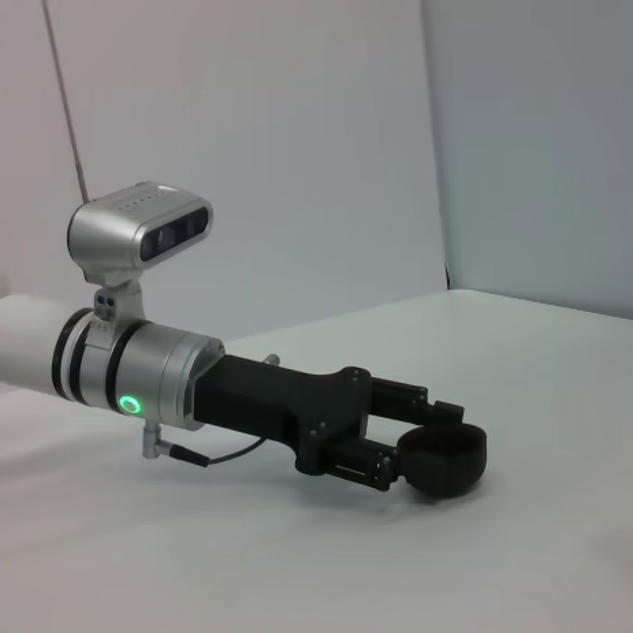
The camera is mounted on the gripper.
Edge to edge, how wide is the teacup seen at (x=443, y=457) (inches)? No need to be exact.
2 inches or so.
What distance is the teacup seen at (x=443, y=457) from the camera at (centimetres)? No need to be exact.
About 45 centimetres from the camera.
